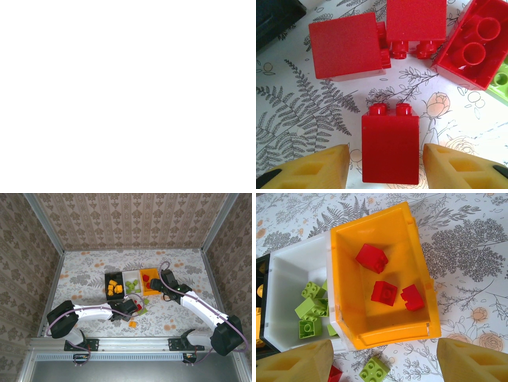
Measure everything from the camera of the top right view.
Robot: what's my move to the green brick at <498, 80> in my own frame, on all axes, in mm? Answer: 72 mm to the right, 37 mm up, 23 mm forward
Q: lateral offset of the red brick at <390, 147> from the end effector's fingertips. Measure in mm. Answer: 2 mm to the right
